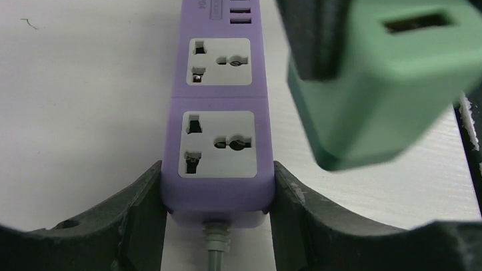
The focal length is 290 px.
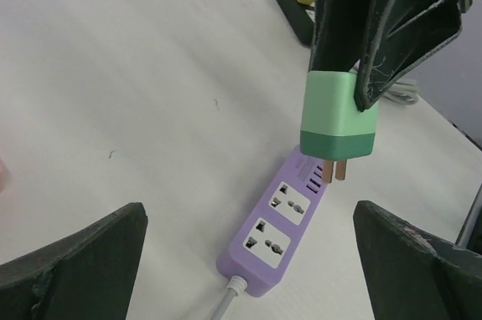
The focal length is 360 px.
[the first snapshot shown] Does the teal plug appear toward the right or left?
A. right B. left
A.
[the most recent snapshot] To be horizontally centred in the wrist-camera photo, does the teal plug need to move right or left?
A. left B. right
A.
